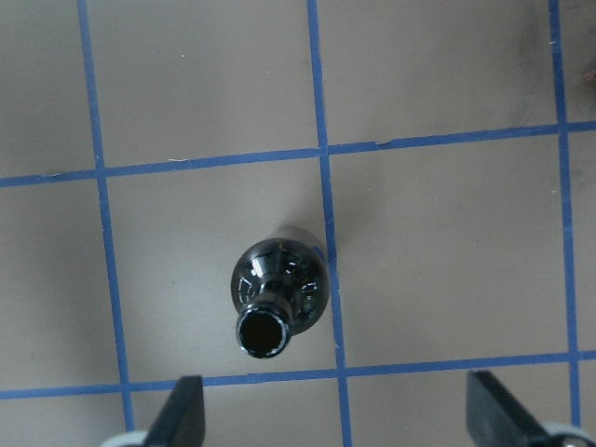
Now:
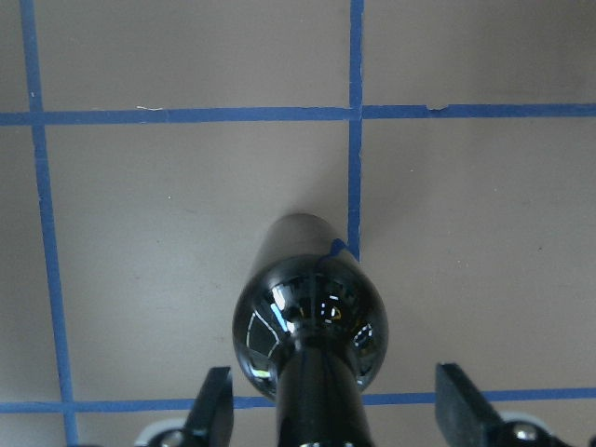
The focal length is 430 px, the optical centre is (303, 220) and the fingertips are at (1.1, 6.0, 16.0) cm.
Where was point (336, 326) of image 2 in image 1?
[293, 277]
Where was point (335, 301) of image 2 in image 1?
[293, 265]
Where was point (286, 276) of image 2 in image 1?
[262, 252]
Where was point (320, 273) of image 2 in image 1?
[285, 249]
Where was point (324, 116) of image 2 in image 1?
[301, 155]
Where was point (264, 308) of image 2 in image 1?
[247, 273]
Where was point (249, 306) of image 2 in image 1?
[238, 276]
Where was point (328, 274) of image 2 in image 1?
[291, 250]
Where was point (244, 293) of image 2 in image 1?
[235, 269]
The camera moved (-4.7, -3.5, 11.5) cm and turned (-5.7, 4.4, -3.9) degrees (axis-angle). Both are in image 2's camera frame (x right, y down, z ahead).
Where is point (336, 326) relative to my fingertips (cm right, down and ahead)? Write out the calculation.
Match in image 1: (293, 277)
Lens distortion: small
Corrected for the turn = (293, 277) rotated by (5.7, -4.4, 3.9) degrees = (258, 232)
Parallax in y = 232 − 326 = -94 px
Pixels from centre = 232 − 220 = 12 px
Depth = (focal length × move down − pixels from centre × move ahead) / parallax = (430 × (-3.5) − 12 × 11.5) / (-94) = (-1505 − 138) / (-94) = -1643 / (-94) = 17.5 cm
Right of the camera = (x − centre x) × depth / focal length = (336 − 303) × 17.5 / 430 = 1.3 cm
Down from the camera = (y − centre y) × depth / focal length = (326 − 220) × 17.5 / 430 = 4.3 cm
Offset = (right, down, depth) − fingertips = (1.3, 4.3, 17.5) − (1.1, 6.0, 16.0) = (0.2, -1.7, 1.5) cm
Between the fingers? no
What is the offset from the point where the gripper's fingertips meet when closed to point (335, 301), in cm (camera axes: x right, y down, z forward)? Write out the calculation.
Match in image 1: (293, 265)
Lens distortion: small
Corrected for the turn = (293, 265) rotated by (5.7, -4.4, 3.9) degrees = (258, 220)
Parallax in y = 220 − 301 = -81 px
Pixels from centre = 220 − 220 = 0 px
Depth = (focal length × move down − pixels from centre × move ahead) / parallax = (430 × (-3.5) − 0 × 11.5) / (-81) = (-1505 − 0) / (-81) = -1505 / (-81) = 18.6 cm
Right of the camera = (x − centre x) × depth / focal length = (335 − 303) × 18.6 / 430 = 1.4 cm
Down from the camera = (y − centre y) × depth / focal length = (301 − 220) × 18.6 / 430 = 3.5 cm
Offset = (right, down, depth) − fingertips = (1.4, 3.5, 18.6) − (1.1, 6.0, 16.0) = (0.3, -2.5, 2.6) cm
Between the fingers? no
